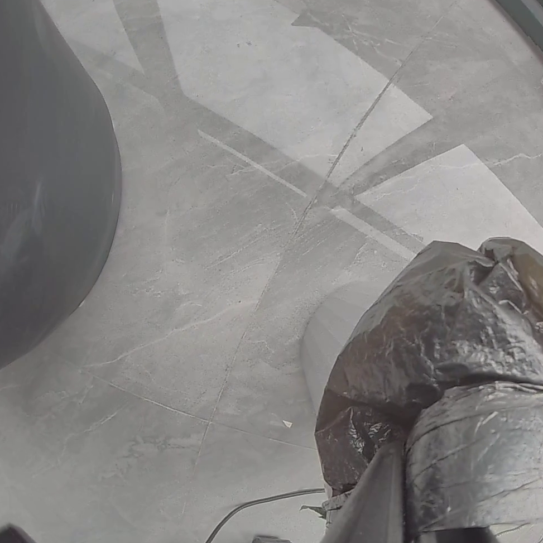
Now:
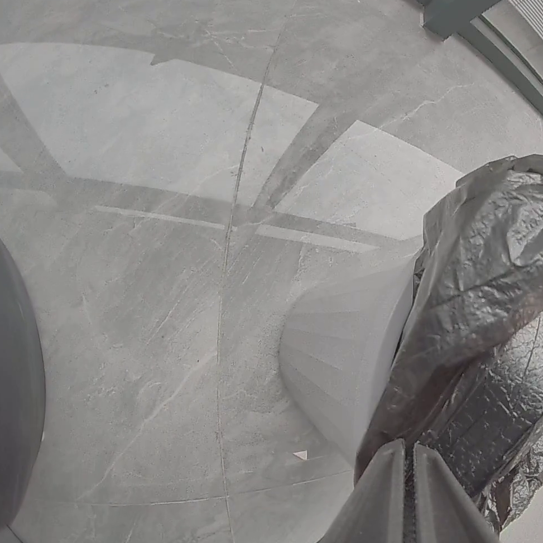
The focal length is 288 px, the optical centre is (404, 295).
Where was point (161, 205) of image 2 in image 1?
[262, 163]
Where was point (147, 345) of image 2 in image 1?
[204, 271]
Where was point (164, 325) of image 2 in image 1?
[224, 261]
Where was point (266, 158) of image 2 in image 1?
[362, 157]
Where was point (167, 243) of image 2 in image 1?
[254, 197]
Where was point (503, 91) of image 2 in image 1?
out of view
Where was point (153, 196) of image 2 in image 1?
[257, 153]
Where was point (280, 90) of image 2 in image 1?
[396, 102]
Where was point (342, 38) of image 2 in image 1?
[465, 73]
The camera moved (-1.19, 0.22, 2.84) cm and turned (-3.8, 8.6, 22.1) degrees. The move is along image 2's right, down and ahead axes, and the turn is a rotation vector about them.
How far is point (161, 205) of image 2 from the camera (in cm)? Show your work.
In image 1: (262, 163)
Lens distortion: too large to triangulate
Depth by eye ≈ 23.3 cm
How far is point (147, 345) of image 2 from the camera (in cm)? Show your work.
In image 1: (204, 271)
Lens distortion: too large to triangulate
Depth by eye ≈ 22.4 cm
